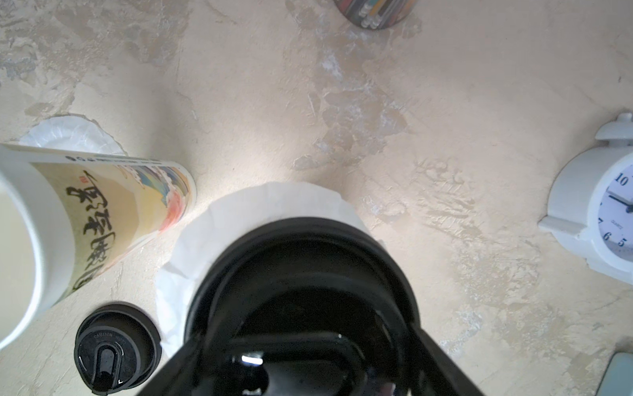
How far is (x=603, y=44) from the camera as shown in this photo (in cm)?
25.9

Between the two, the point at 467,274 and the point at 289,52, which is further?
the point at 467,274

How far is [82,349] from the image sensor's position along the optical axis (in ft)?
0.89

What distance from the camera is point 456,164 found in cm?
27.0

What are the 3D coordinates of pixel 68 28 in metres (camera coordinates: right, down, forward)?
(-0.237, -0.151, 0.246)

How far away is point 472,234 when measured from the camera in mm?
280

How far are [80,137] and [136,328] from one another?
18.8 cm

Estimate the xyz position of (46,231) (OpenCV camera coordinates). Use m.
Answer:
(-0.111, 0.013, 0.106)

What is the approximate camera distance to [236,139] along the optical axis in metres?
0.26

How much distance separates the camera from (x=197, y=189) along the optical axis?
270 mm

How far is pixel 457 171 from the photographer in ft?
0.89

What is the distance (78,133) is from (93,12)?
107 mm

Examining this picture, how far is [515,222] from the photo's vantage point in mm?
279

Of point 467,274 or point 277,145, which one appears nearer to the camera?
point 277,145

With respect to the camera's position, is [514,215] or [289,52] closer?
[289,52]

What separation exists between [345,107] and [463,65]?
0.386 feet

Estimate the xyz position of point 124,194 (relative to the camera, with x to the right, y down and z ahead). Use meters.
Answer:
(-0.117, -0.002, 0.159)

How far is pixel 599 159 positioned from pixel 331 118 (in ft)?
0.81

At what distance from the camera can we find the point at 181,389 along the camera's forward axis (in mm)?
74

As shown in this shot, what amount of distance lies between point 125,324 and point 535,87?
0.47 meters

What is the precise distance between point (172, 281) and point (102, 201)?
68mm
